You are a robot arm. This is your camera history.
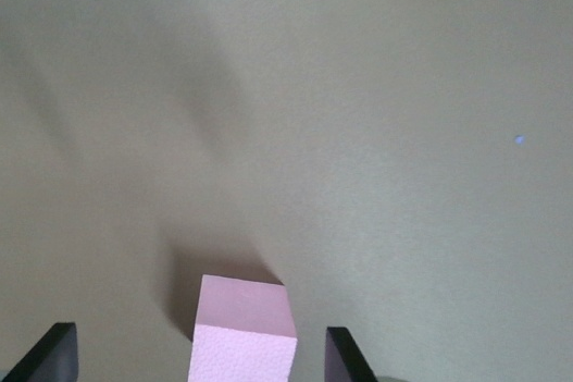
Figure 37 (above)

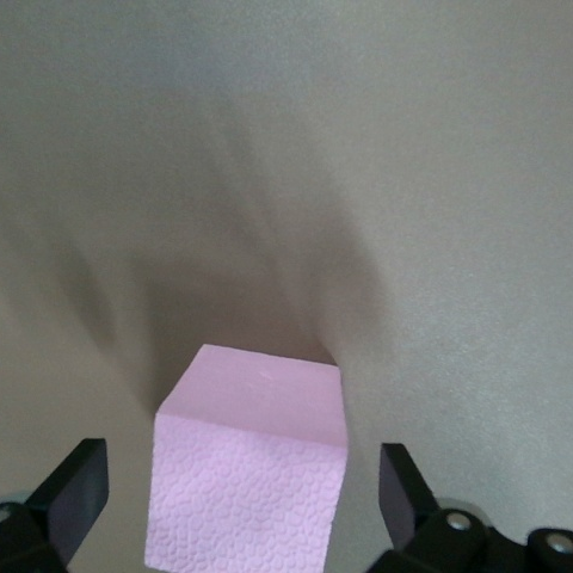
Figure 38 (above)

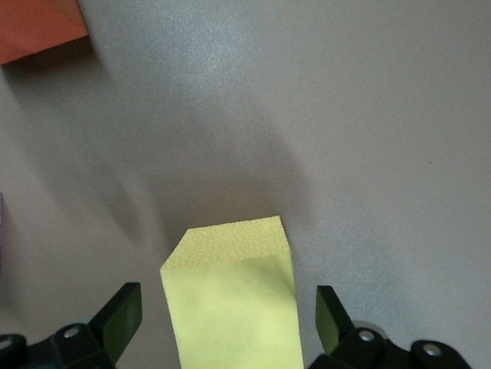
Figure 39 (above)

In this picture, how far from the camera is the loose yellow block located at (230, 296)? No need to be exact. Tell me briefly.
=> Around 5 inches.
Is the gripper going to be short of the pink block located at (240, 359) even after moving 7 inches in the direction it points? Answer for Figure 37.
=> no
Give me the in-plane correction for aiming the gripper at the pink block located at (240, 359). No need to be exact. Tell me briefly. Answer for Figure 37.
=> 1 inch right and 2 inches down should do it.
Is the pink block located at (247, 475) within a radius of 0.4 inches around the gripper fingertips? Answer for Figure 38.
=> no
